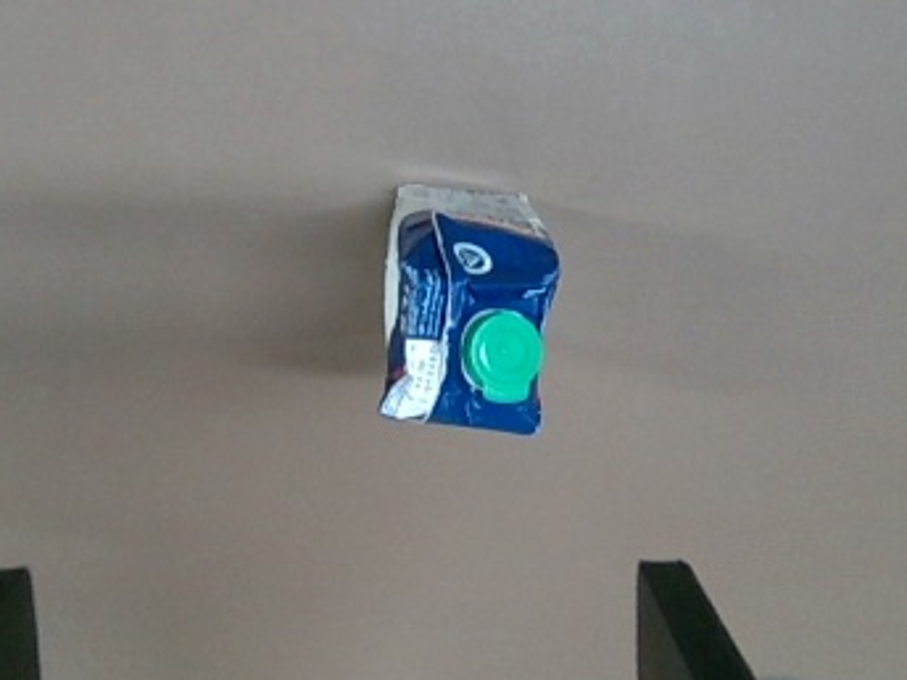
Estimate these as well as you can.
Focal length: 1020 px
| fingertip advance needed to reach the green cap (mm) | 239 |
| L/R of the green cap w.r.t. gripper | right |
